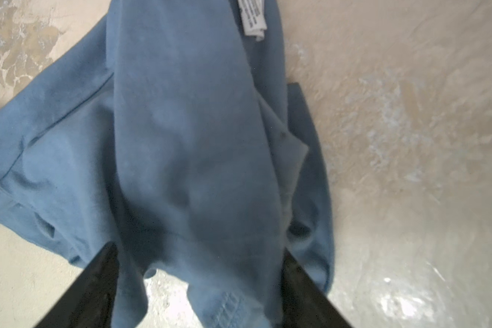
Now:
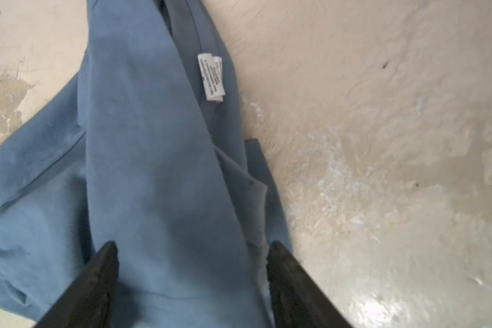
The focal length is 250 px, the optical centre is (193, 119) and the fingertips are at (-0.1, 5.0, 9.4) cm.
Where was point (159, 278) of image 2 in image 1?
[181, 218]
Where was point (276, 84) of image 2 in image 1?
[325, 21]
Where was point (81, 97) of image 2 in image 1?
[110, 35]
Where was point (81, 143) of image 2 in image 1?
[109, 83]
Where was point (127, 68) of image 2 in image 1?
out of view
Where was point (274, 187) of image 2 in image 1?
[314, 139]
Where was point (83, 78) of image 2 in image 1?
[112, 16]
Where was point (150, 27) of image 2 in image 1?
out of view
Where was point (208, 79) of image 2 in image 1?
[247, 10]
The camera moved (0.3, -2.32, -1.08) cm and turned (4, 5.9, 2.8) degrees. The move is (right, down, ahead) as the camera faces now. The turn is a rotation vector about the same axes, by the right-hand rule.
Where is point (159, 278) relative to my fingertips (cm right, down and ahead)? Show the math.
Same point in image 1: (181, 218)
Lens distortion: small, but non-square pixels can throw off triangulation
Depth ≈ 11.3 cm
Right of the camera ≈ -1.5 cm
Down from the camera ≈ 6.7 cm
Offset = (right, down, depth) - fingertips = (-1.5, 6.7, 11.3) - (-0.1, 5.0, 9.4) = (-1.4, 1.7, 1.9) cm
Between the fingers? no
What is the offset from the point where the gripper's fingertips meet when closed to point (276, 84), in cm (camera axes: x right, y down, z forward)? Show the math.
Same point in image 1: (325, 21)
Lens distortion: small, but non-square pixels can throw off triangulation
Depth ≈ 16.1 cm
Right of the camera = (x - centre x) * depth / focal length = (276 - 193) * 16.1 / 250 = 5.3 cm
Down from the camera = (y - centre y) * depth / focal length = (84 - 119) * 16.1 / 250 = -2.3 cm
Offset = (right, down, depth) - fingertips = (5.3, -2.3, 16.1) - (-0.1, 5.0, 9.4) = (5.4, -7.3, 6.7) cm
Between the fingers? no
